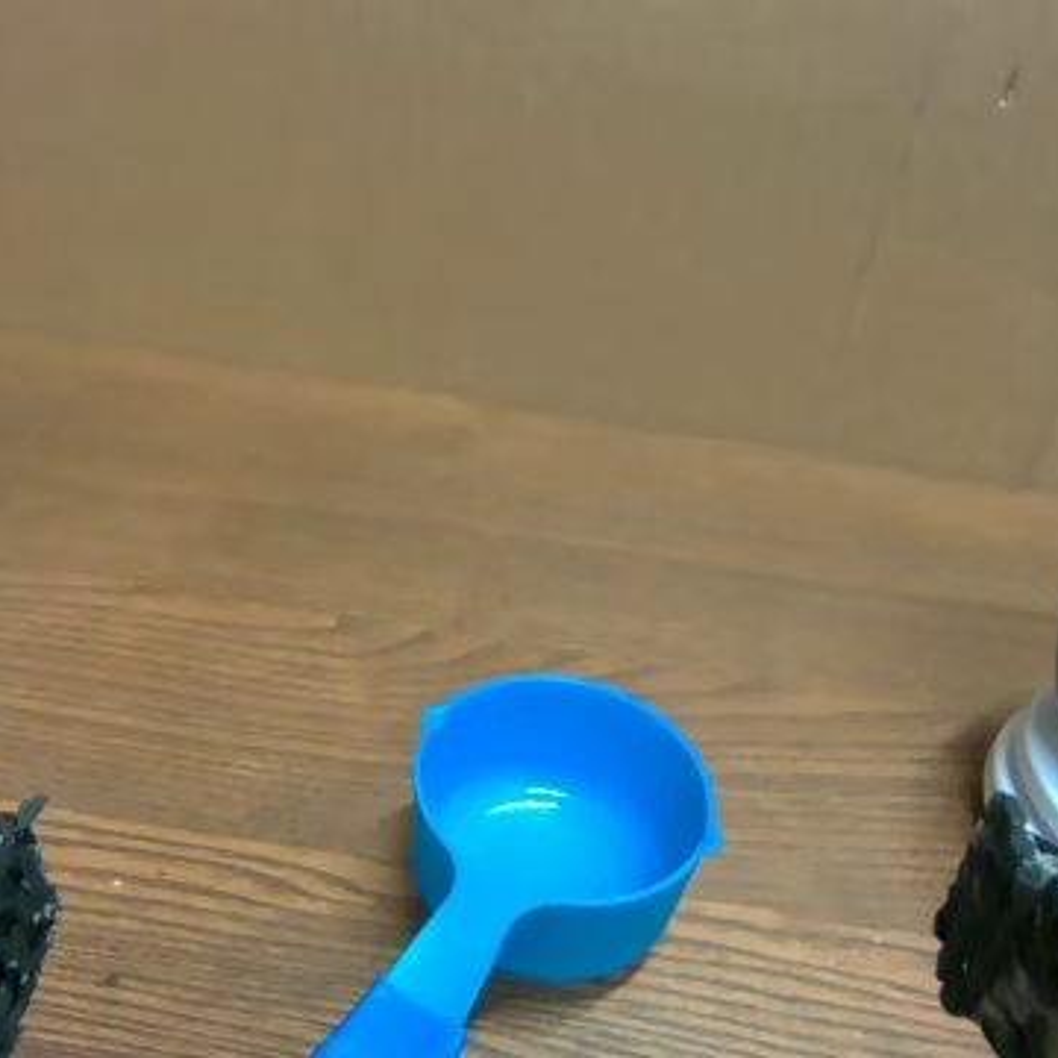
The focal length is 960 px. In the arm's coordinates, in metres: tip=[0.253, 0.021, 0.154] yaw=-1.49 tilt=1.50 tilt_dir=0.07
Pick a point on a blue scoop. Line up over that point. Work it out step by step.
Blue scoop: at (568, 833)
Where the gripper would land: below the image
Offset right in the image ≈ 0.040 m
Offset up in the image ≈ 0.151 m
Image right, in the arm's axes = (cos(yaw), sin(yaw)) = (cos(-1.49), sin(-1.49)) = (0.081, -0.997)
Image up, in the arm's axes = (-sin(yaw), cos(yaw)) = (0.997, 0.081)
Move = offset right × image right + offset up × image up = 0.040 × (0.081, -0.997) + 0.151 × (0.997, 0.081) = (0.154, -0.028) m
New position = tip + move = (0.253, 0.021) + (0.154, -0.028) = (0.407, -0.007) m
Length of the move = √(0.154² + (-0.028)²) = 0.157 m
Lined up before the move (within 0.02 m)? 0.157 ≥ 0.02, so no
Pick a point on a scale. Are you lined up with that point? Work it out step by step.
Scale: at (1038, 768)
Where the gripper would land: below the image
Offset right in the image ≈ 0.196 m
Offset up in the image ≈ 0.172 m
Image right, in the arm's axes = (cos(yaw), sin(yaw)) = (cos(-1.49), sin(-1.49)) = (0.081, -0.997)
Image up, in the arm's axes = (-sin(yaw), cos(yaw)) = (0.997, 0.081)
Move = offset right × image right + offset up × image up = 0.196 × (0.081, -0.997) + 0.172 × (0.997, 0.081) = (0.187, -0.181) m
New position = tip + move = (0.253, 0.021) + (0.187, -0.181) = (0.440, -0.160) m
Length of the move = √(0.187² + (-0.181)²) = 0.260 m
Lined up (within 0.02 m)? 0.260 ≥ 0.02, so no
